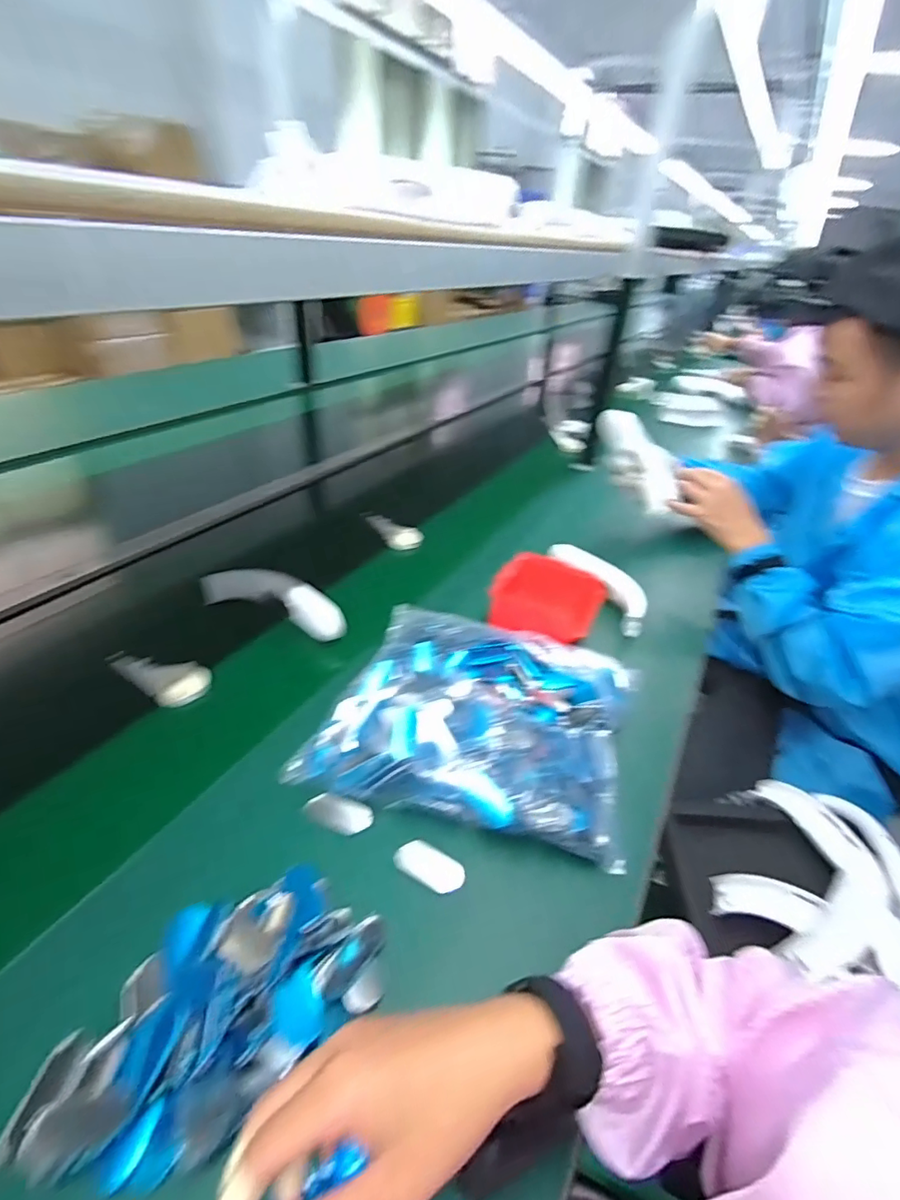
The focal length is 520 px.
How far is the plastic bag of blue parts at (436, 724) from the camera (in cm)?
56.9
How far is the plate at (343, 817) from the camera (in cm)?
48.5
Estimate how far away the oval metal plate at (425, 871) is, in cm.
45.3
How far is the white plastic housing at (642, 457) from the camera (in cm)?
90.4
